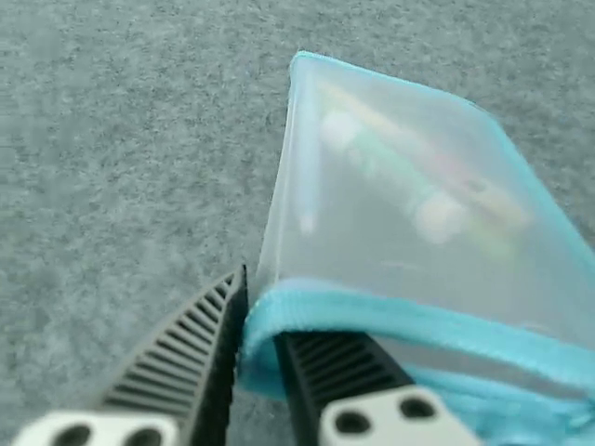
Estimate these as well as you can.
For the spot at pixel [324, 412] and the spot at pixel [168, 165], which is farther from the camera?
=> It would be the spot at pixel [168, 165].
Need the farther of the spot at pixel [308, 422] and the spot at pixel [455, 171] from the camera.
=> The spot at pixel [455, 171] lies farther out.
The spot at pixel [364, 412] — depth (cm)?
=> Approximately 6.4 cm.
